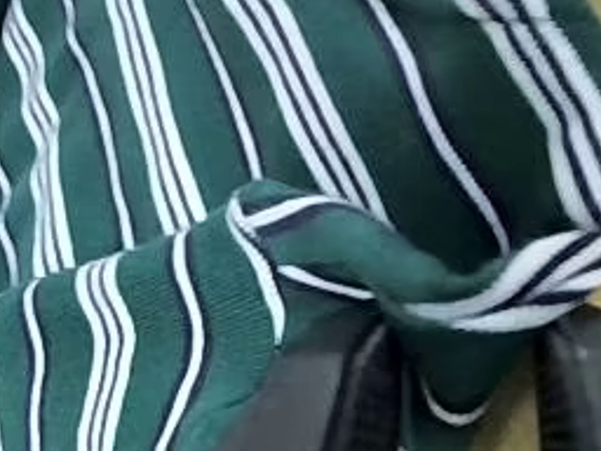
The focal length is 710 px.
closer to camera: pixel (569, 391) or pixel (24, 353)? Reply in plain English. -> Pixel (569, 391) is closer to the camera.
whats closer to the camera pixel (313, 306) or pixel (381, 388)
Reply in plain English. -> I'd say pixel (381, 388).
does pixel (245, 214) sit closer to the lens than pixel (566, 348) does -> no
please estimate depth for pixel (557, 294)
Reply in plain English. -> Roughly 8.1 cm.
